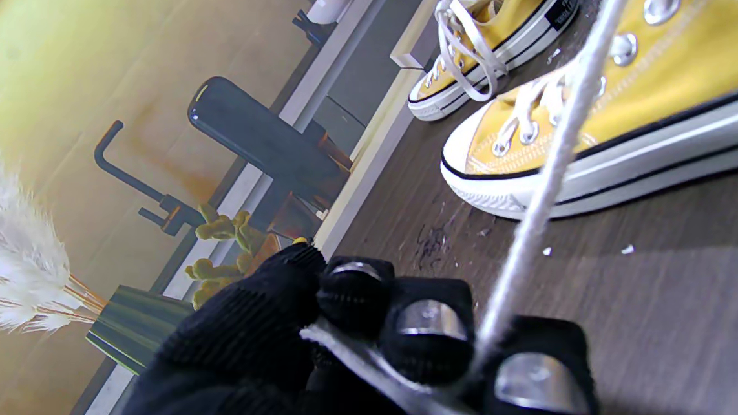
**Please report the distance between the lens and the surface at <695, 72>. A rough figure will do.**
approx. 4 inches

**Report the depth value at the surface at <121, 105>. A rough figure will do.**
approx. 17 inches

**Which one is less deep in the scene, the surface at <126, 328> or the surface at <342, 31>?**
the surface at <126, 328>

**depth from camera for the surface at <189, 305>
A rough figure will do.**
approx. 17 inches

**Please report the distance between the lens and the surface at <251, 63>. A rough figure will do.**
approx. 20 inches

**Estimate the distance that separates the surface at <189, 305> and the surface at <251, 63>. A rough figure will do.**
approx. 14 inches

